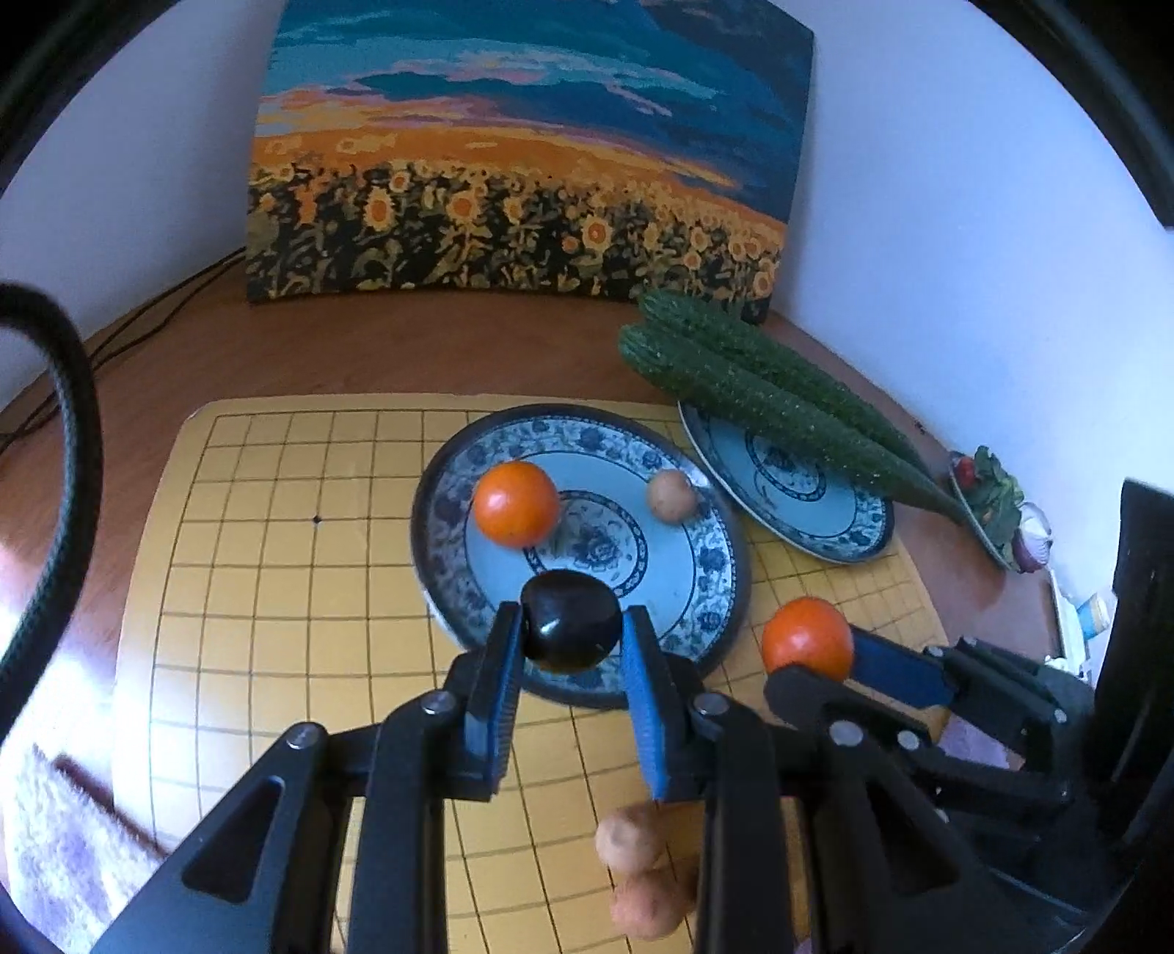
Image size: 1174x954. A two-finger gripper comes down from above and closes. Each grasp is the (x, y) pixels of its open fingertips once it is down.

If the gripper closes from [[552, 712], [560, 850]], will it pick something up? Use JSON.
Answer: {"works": false, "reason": "misses"}

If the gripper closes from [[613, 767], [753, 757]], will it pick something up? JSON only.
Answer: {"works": false, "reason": "misses"}

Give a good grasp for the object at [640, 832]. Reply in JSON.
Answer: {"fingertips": [[607, 897], [634, 777]]}

